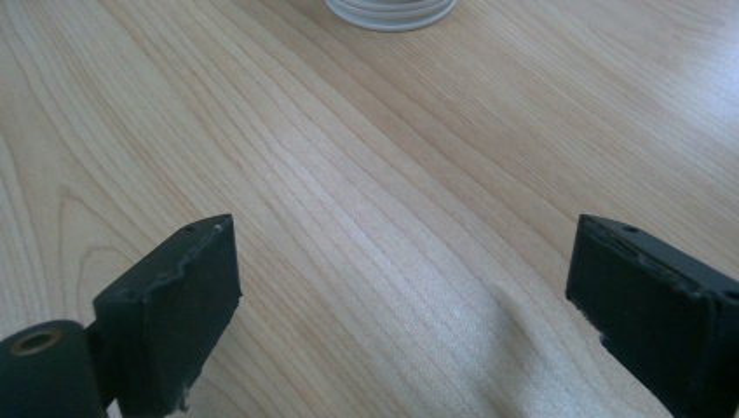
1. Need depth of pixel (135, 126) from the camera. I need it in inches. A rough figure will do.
Estimated at 6 inches.
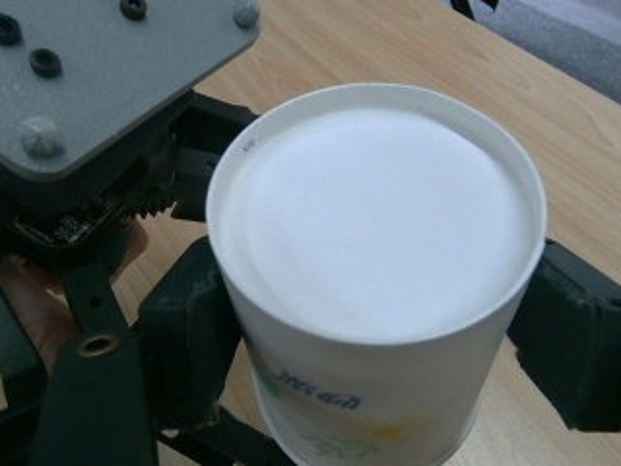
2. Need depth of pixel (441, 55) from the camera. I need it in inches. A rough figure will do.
Estimated at 15 inches.
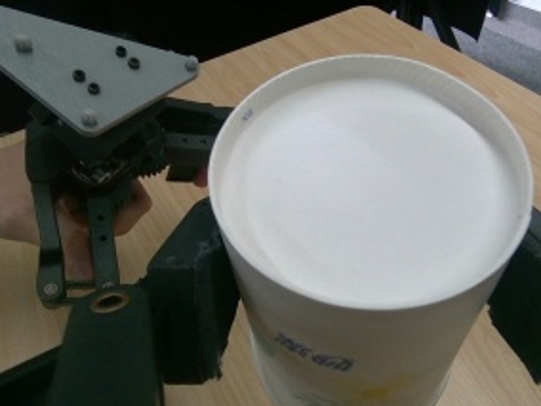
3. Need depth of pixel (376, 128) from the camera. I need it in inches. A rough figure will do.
Estimated at 3 inches.
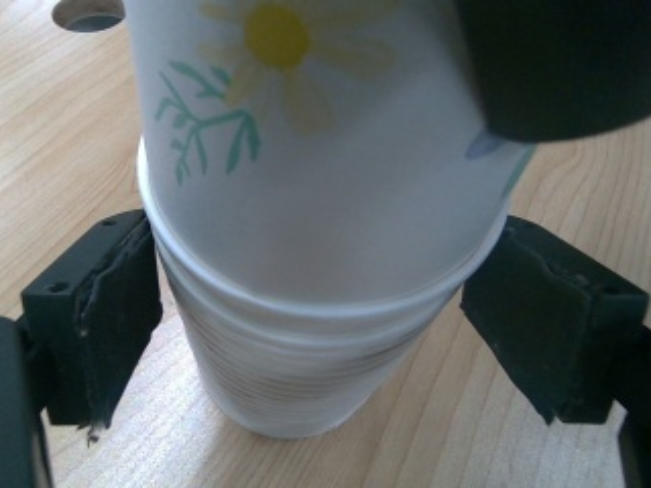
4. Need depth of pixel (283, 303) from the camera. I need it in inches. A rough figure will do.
Estimated at 3 inches.
